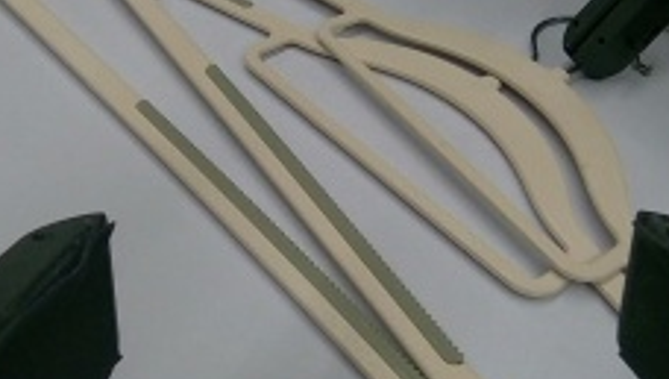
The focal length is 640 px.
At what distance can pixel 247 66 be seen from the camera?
0.859 feet

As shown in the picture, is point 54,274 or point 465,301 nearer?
point 54,274

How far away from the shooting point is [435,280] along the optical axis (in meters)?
0.201

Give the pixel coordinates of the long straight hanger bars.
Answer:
[297, 242]

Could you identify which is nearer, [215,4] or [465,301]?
[465,301]

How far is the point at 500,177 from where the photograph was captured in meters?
0.233

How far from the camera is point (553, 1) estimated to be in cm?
31.4

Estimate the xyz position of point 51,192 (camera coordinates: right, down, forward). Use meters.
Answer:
(-0.097, 0.001, 0.212)

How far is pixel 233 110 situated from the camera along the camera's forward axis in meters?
0.246

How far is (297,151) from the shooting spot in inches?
9.21

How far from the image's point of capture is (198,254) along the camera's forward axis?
0.657ft

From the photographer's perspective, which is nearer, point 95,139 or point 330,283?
point 330,283

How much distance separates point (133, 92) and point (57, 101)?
29 mm

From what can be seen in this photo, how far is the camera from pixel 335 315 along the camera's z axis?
0.621 ft

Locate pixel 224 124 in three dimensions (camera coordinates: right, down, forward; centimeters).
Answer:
(-4.2, -2.4, 24.0)

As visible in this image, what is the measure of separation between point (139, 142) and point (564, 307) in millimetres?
155

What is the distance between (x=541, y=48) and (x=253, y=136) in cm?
13.8

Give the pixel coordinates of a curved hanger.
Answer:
(564, 136)

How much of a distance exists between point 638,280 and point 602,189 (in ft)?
0.485
